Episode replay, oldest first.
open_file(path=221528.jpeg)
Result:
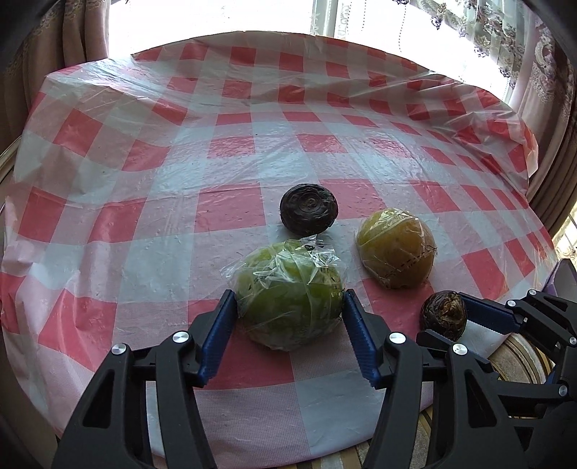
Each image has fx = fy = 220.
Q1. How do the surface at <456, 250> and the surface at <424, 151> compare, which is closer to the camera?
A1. The surface at <456, 250> is in front.

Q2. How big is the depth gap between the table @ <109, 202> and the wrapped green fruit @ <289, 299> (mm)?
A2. Something like 77 mm.

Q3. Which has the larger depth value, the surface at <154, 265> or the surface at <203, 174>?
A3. I'd go with the surface at <203, 174>.

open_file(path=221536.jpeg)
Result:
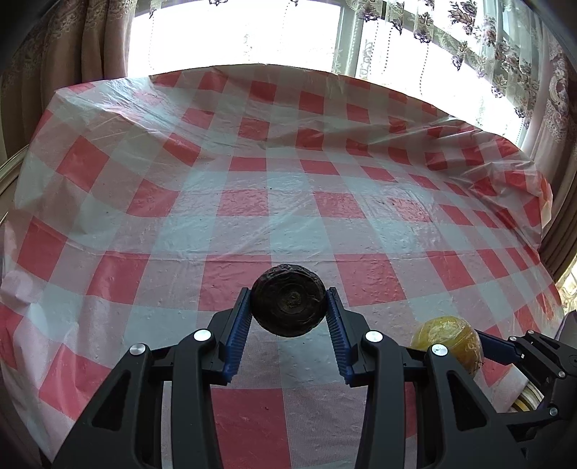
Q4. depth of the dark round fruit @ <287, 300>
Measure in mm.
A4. 110 mm from the camera.

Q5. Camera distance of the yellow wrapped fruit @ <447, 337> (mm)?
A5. That's 103 mm.

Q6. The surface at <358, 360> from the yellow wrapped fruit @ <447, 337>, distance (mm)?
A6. The distance is about 85 mm.

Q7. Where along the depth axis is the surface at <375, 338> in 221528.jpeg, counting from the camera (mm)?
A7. That's 76 mm.

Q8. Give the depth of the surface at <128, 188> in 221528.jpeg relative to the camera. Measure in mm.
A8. It's about 188 mm away.

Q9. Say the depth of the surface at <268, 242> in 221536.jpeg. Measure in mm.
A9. About 203 mm from the camera.

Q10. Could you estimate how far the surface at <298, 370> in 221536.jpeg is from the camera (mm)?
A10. Depth: 122 mm.

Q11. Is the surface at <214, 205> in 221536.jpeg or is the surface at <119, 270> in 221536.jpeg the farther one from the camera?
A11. The surface at <214, 205> in 221536.jpeg, I'd say.

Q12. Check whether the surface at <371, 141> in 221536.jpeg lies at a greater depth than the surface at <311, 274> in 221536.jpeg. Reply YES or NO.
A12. YES

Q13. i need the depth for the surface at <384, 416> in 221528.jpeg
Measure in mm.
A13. That's 43 mm.

